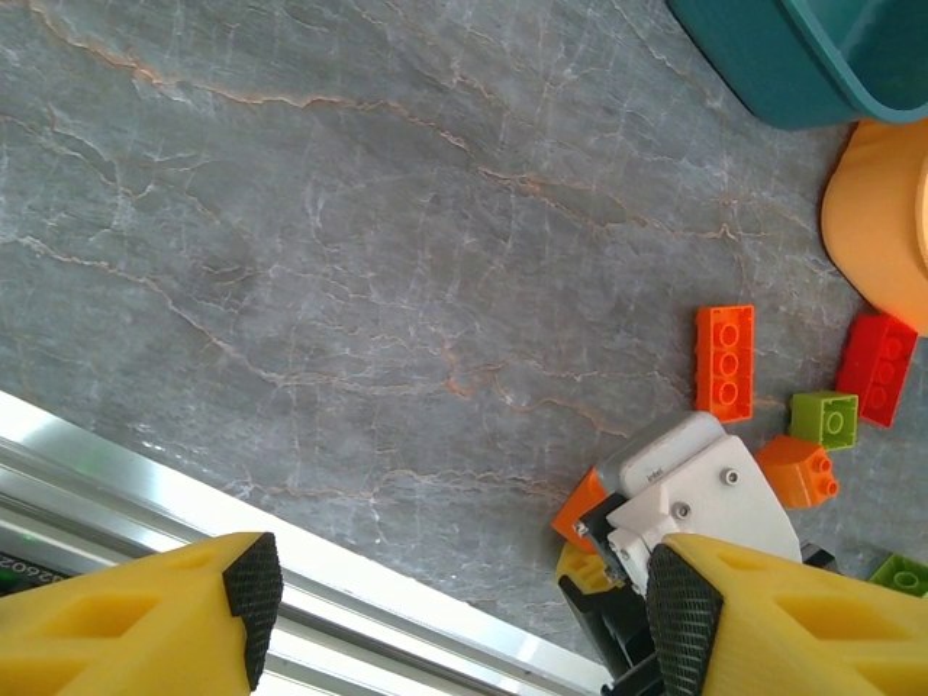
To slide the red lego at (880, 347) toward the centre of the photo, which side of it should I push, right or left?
right

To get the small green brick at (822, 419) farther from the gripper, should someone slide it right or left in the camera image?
right

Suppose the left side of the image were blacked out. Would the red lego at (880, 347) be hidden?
no

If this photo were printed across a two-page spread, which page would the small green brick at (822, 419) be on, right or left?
right

